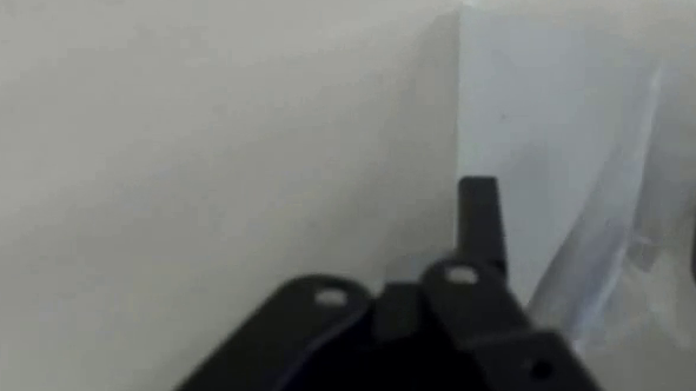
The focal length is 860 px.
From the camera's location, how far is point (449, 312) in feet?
0.384

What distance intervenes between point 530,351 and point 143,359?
0.139m

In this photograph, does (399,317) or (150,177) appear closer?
(399,317)

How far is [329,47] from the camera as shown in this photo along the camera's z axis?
214 mm

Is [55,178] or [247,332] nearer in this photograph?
[247,332]

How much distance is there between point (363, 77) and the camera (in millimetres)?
221

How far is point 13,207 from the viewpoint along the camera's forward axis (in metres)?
0.192

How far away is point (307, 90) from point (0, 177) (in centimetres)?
7.1

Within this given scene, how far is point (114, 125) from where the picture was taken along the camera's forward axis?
196 millimetres

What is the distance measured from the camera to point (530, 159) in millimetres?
255

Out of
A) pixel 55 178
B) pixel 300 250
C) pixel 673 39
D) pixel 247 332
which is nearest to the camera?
pixel 247 332

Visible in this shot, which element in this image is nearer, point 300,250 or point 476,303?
point 476,303

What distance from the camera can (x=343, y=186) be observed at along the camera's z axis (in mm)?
229

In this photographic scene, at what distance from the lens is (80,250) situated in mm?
202

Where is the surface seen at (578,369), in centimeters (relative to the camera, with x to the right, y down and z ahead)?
(2.6, 2.0, 9.7)

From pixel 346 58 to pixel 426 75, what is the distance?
2.5cm

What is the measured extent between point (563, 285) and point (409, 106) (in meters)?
0.083

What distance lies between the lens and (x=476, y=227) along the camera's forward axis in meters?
0.143

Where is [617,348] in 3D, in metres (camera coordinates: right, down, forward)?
(0.095, 0.054, 0.301)

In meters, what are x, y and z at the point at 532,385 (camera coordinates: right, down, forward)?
(0.020, 0.021, 0.094)

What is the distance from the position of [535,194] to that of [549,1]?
58mm

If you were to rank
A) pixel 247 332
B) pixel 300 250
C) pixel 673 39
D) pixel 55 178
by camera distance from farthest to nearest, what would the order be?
pixel 673 39 > pixel 300 250 > pixel 55 178 > pixel 247 332
